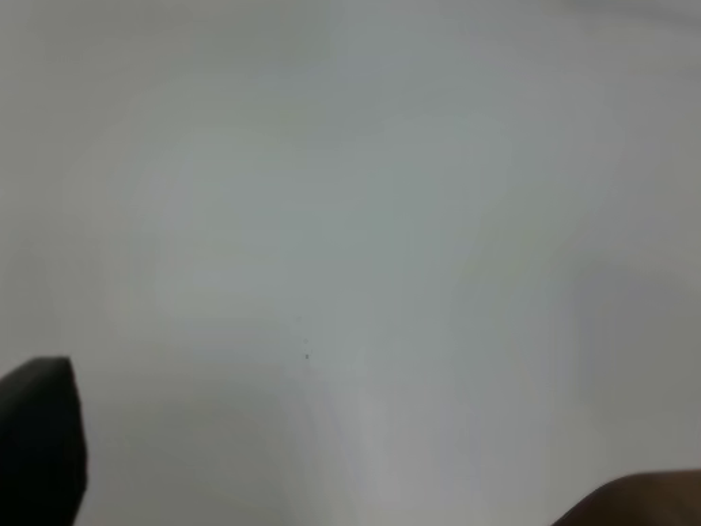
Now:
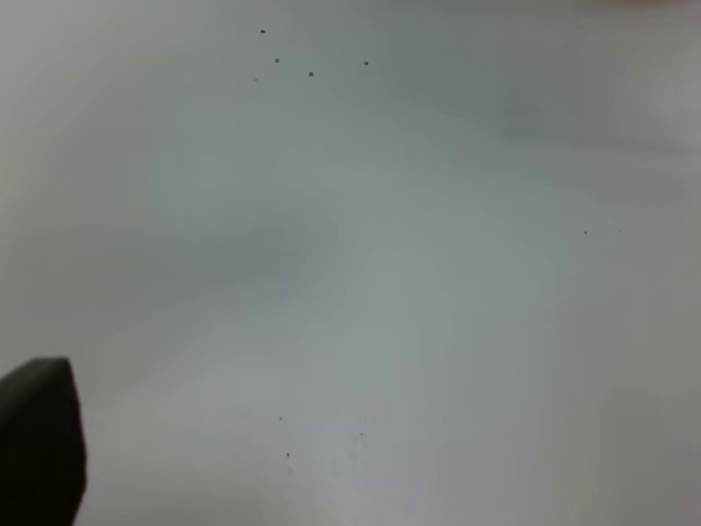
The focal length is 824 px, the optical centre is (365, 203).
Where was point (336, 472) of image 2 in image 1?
[358, 390]
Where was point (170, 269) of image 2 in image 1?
[170, 159]
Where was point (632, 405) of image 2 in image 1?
[691, 335]
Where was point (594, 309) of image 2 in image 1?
[661, 227]
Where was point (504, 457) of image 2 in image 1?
[543, 384]
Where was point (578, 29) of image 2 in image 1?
out of view
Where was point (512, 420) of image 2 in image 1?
[555, 346]
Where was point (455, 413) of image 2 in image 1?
[493, 336]
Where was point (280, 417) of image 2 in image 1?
[298, 331]
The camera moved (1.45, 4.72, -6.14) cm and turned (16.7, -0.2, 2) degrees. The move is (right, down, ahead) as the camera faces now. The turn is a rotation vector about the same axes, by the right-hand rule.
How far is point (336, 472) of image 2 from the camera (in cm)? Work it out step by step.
Match in image 1: (358, 390)
Lens distortion: small
Without the rotation = (358, 390) rotated by (-16.7, 0.2, -2) degrees = (372, 669)
Shift in y = 669 - 472 = 197 px
Pixels from centre = 669 - 203 = 466 px
Depth = (focal length * move down - pixels from centre * move ahead) / shift = (824 * 4.72 - 466 * (-6.14)) / 197 = (3889.28 - (-2861.24)) / 197 = 6750.52 / 197 = 34.3 cm
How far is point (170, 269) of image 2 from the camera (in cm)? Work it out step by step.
Match in image 1: (170, 159)
Lens distortion: small
Without the rotation = (170, 159) rotated by (-16.7, 0.2, -2) degrees = (170, 410)
Shift in y = 410 - 269 = 141 px
Pixels from centre = 410 - 203 = 207 px
Depth = (focal length * move down - pixels from centre * move ahead) / shift = (824 * 4.72 - 207 * (-6.14)) / 141 = (3889.28 - (-1270.98)) / 141 = 5160.26 / 141 = 36.6 cm
